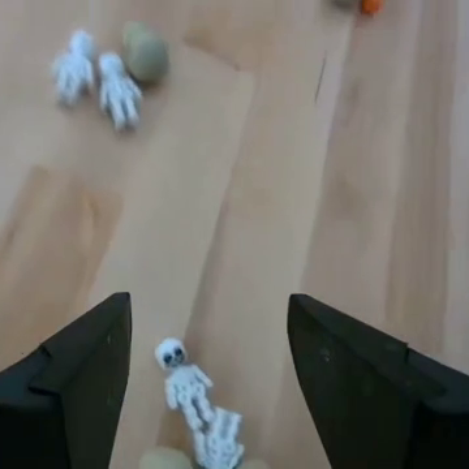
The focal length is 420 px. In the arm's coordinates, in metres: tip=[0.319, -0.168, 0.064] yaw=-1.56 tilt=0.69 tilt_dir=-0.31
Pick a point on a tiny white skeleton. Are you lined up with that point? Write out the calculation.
Tiny white skeleton: at (193, 396)
Going straight down, the gripper lands at: (155, 334)
Gap right in the image ~ 0.014 m
Gap up in the image ~ -0.025 m
Image right, in the arm's axes = (cos(yaw), sin(yaw)) = (cos(-1.56), sin(-1.56)) = (0.011, -1.000)
Image up, in the arm's axes = (-sin(yaw), cos(yaw)) = (1.000, 0.011)
Move = gap right * image right + gap up * image up = 0.014 * (0.011, -1.000) + (-0.025) * (1.000, 0.011) = (-0.025, -0.014) m
New position = tip + move = (0.319, -0.168) + (-0.025, -0.014) = (0.294, -0.182) m
Distance to move = sqrt((-0.025)**2 + (-0.014)**2) = 0.029 m
Lined up (within 0.02 m)? 0.029 >= 0.02, so no
